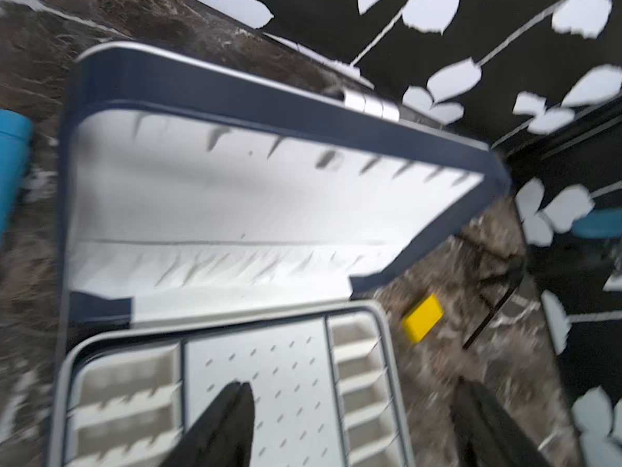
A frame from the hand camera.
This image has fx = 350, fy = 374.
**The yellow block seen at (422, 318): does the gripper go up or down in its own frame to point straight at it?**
Down.

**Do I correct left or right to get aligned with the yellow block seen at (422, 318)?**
Right.

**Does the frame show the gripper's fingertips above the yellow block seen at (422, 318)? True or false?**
False.

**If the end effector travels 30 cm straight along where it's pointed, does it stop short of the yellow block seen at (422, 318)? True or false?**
False.

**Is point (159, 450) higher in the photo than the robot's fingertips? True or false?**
False.

